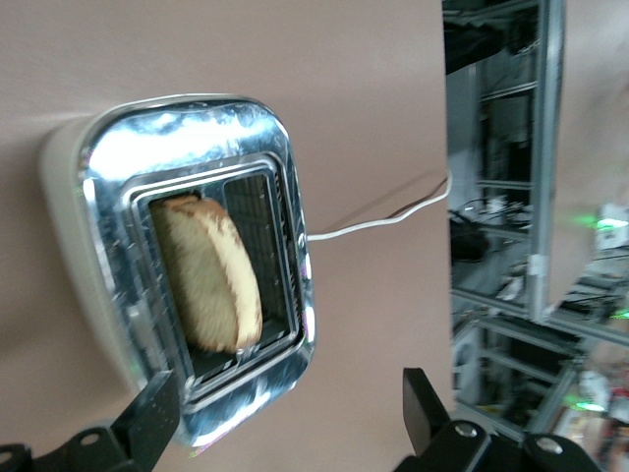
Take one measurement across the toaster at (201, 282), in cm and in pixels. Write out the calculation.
Physical size ≈ 23.9 cm
Endpoints: (147, 101), (242, 420)
Size in pixels = sqrt((242 - 147)^2 + (420 - 101)^2) = 333 px
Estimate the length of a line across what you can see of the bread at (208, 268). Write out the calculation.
Physical size ≈ 10.5 cm
Endpoints: (189, 196), (232, 353)
Size in pixels = sqrt((232 - 189)^2 + (353 - 196)^2) = 163 px
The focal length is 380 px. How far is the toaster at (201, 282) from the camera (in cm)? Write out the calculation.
Depth = focal length * physical size / size in pixels = 380 * 23.9 / 333 = 27.3 cm
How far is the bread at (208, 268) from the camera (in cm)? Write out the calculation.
Depth = focal length * physical size / size in pixels = 380 * 10.5 / 163 = 24.5 cm
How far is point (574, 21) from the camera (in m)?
1.133
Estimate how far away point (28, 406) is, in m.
0.356
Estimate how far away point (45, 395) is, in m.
0.363
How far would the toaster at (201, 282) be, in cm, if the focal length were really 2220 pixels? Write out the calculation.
Depth = focal length * physical size / size in pixels = 2220 * 23.9 / 333 = 159.3 cm
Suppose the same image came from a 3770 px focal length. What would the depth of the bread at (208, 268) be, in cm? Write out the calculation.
Depth = focal length * physical size / size in pixels = 3770 * 10.5 / 163 = 242.9 cm
